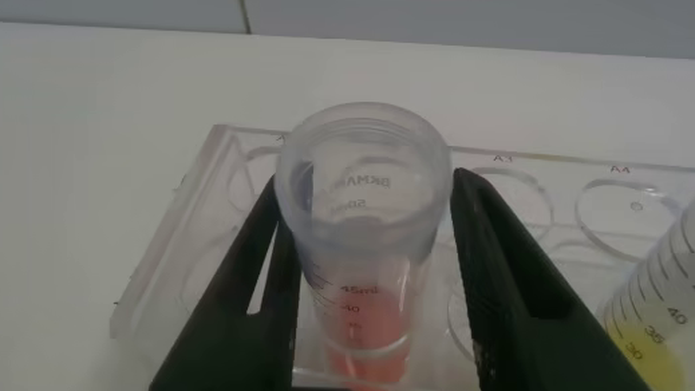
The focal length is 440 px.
The red-pigment test tube located at x=366, y=261 is less than 0.22 m from camera, true? Answer yes or no. Answer: Yes.
I'm wondering how far the red-pigment test tube located at x=366, y=261 is from point x=127, y=347. [metres] Digits only. Answer: 0.138
Out of point x=529, y=327 and point x=533, y=90, which is closer in? Answer: point x=529, y=327
More than 0.5 m between the camera and point x=66, y=38? Answer yes or no. Answer: No.
Of point x=127, y=347 and point x=151, y=138, which sits deeper in the scene? Answer: point x=151, y=138
If you measured straight from point x=533, y=90 to point x=151, y=138 with a ruler, what would you get in metres? Digits only. Answer: 0.242
Which sits in front relative to the camera, point x=425, y=370 or point x=162, y=265? Answer: point x=425, y=370
